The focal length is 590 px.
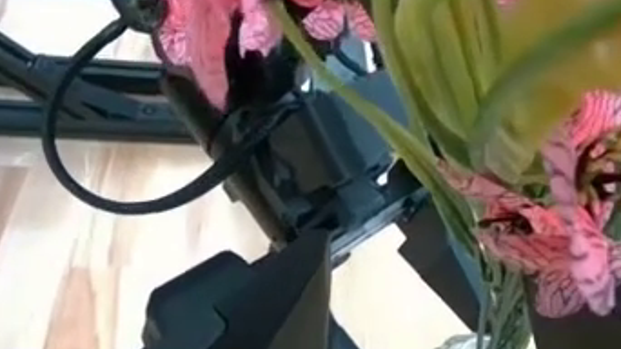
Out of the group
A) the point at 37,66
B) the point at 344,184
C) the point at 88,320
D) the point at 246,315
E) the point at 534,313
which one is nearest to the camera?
the point at 246,315

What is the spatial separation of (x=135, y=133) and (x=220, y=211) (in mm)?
95

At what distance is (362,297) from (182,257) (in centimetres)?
12.5

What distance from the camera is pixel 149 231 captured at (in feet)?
1.409

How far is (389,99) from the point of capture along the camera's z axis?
9.12 inches

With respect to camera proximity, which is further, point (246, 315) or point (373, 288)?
point (373, 288)

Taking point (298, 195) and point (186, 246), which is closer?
point (298, 195)

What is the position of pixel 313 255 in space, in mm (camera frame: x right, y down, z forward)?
(1, 13, 94)

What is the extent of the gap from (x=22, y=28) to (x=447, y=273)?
462mm

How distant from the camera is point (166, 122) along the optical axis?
1.545 ft

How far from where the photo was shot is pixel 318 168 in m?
0.237

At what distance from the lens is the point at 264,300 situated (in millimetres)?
78

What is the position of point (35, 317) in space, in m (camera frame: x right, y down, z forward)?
(-0.165, 0.087, 0.384)

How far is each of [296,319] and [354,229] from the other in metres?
0.193

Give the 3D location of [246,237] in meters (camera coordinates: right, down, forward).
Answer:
(-0.044, 0.044, 0.432)

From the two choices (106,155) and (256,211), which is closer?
(256,211)

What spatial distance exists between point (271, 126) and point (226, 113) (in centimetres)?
3.1

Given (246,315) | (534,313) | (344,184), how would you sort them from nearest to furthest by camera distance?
1. (246,315)
2. (534,313)
3. (344,184)

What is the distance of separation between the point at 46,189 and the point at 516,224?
1.378 feet

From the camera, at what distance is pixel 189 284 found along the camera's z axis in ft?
0.751

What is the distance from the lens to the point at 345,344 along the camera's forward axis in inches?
9.58

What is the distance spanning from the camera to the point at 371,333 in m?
0.389

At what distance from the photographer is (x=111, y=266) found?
1.344ft
